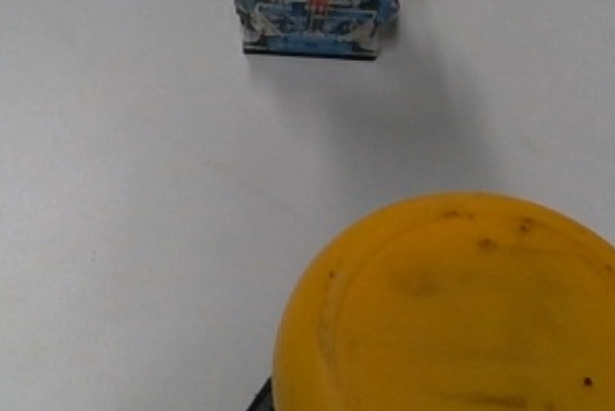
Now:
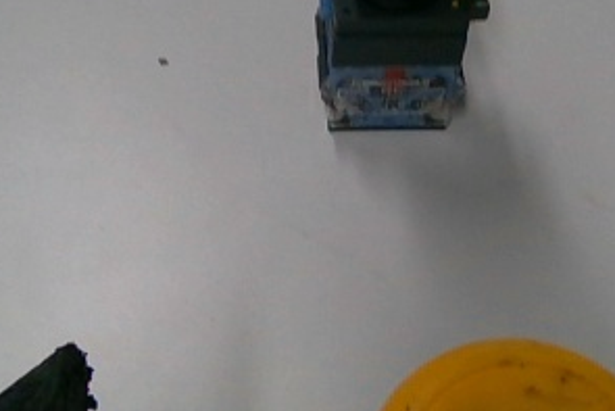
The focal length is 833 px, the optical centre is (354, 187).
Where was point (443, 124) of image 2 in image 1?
[372, 54]
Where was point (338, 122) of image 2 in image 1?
[255, 43]
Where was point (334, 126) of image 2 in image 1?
[250, 48]
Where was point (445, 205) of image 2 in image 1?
[370, 141]
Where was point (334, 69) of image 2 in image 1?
out of view
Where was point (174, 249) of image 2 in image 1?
[54, 171]
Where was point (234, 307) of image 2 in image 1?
[121, 239]
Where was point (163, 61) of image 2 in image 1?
out of view
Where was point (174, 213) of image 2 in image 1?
[57, 131]
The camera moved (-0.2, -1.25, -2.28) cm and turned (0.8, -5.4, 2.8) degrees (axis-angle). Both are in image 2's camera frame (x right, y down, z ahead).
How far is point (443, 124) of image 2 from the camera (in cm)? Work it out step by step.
Same point in image 1: (372, 54)
Lens distortion: small
Corrected for the turn = (372, 54) rotated by (-0.8, 5.4, -2.8) degrees = (445, 62)
Parallax in y = 62 - 124 = -62 px
Pixels from centre = 62 - 187 = -125 px
Depth = (focal length * move down - pixels from centre * move ahead) / parallax = (833 * (-1.25) - (-125) * (-2.28)) / (-62) = (-1041.25 - 285) / (-62) = -1326.25 / (-62) = 21.4 cm
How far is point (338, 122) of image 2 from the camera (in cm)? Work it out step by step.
Same point in image 1: (255, 43)
Lens distortion: small
Corrected for the turn = (255, 43) rotated by (-0.8, 5.4, -2.8) degrees = (328, 59)
Parallax in y = 59 - 122 = -63 px
Pixels from centre = 59 - 187 = -128 px
Depth = (focal length * move down - pixels from centre * move ahead) / parallax = (833 * (-1.25) - (-128) * (-2.28)) / (-63) = (-1041.25 - 291.84) / (-63) = -1333.09 / (-63) = 21.2 cm
